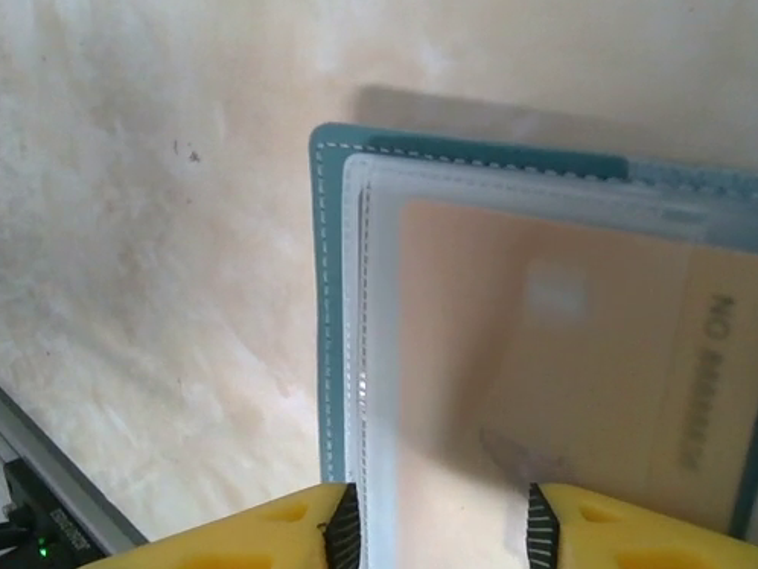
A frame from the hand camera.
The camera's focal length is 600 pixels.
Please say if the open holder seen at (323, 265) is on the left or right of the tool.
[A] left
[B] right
A
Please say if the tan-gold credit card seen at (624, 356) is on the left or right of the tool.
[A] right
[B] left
A
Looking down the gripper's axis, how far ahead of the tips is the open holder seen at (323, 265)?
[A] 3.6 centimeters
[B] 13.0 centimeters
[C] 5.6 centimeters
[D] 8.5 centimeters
A
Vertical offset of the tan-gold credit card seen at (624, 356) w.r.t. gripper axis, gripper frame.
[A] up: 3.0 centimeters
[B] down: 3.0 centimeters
A
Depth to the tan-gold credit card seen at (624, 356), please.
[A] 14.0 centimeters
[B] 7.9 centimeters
B
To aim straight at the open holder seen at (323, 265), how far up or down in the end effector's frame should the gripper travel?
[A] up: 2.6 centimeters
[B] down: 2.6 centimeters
A
